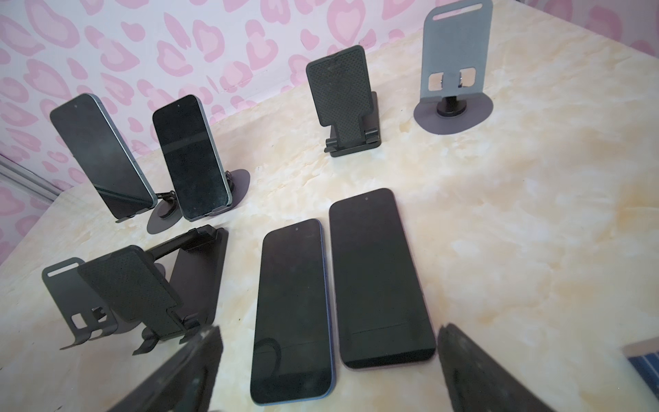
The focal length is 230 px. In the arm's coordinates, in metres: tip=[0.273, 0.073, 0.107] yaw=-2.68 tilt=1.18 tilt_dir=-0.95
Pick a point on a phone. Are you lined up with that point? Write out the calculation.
Phone: pixel (291, 355)
Going straight down, the gripper lands at: (374, 368)
Gap right in the picture ≈ -0.066 m
Gap up in the picture ≈ 0.011 m
Picture right, in the arm's axes = (cos(yaw), sin(yaw)) = (cos(-2.68), sin(-2.68)) = (-0.895, -0.445)
Picture up, in the arm's axes = (-sin(yaw), cos(yaw)) = (0.445, -0.895)
Move = gap right × picture right + gap up × picture up = -0.066 × (-0.895, -0.445) + 0.011 × (0.445, -0.895) = (0.064, 0.020) m
Goal = tip + move = (0.273, 0.073) + (0.064, 0.020) = (0.337, 0.093) m
Length of the move = √(0.064² + 0.020²) = 0.067 m
Lined up (within 0.02 m)? 0.067 ≥ 0.02, so no
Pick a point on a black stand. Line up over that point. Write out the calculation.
Black stand: pixel (165, 215)
Going straight down, the gripper lands at: (374, 368)
Gap right in the picture ≈ -0.310 m
Gap up in the picture ≈ 0.209 m
Picture right, in the arm's axes = (cos(yaw), sin(yaw)) = (cos(-2.68), sin(-2.68)) = (-0.895, -0.445)
Picture up, in the arm's axes = (-sin(yaw), cos(yaw)) = (0.445, -0.895)
Move = gap right × picture right + gap up × picture up = -0.310 × (-0.895, -0.445) + 0.209 × (0.445, -0.895) = (0.370, -0.049) m
Goal = tip + move = (0.273, 0.073) + (0.370, -0.049) = (0.643, 0.024) m
Length of the move = √(0.370² + (-0.049)²) = 0.373 m
Lined up before the move (within 0.02 m)? 0.373 ≥ 0.02, so no
